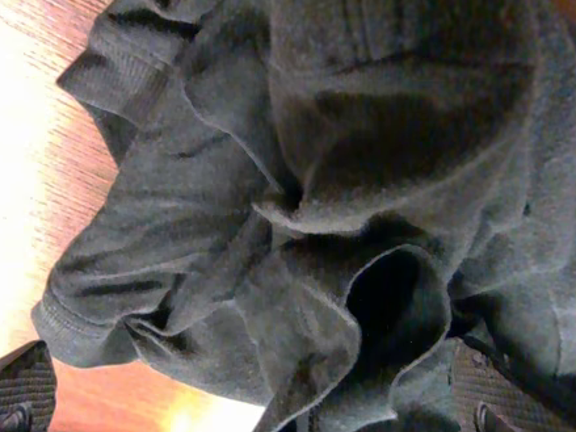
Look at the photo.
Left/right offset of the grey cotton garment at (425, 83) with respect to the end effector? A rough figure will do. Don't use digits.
four centimetres to the right
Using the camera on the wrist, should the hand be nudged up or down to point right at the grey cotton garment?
up
